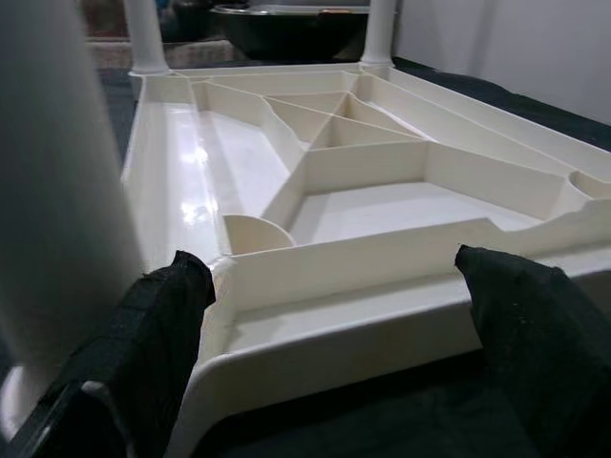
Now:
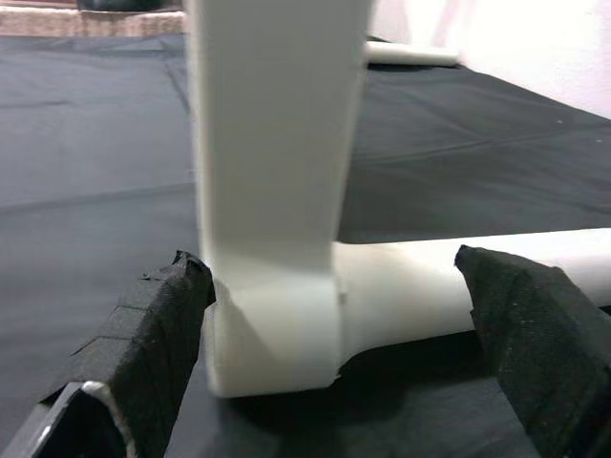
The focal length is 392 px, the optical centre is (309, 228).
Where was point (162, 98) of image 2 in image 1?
hidden
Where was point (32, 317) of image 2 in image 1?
hidden
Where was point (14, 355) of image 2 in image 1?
hidden
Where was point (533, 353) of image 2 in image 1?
on the gripper
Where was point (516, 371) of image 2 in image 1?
on the gripper
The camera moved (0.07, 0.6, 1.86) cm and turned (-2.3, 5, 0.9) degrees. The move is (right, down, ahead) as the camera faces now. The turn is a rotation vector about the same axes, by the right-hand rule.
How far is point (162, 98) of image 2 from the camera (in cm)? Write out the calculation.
Match in image 1: hidden, so can't triangulate
Depth by eye ≈ 40.0 cm
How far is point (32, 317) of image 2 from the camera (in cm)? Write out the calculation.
Match in image 1: hidden, so can't triangulate
Depth by eye ≈ 14.8 cm
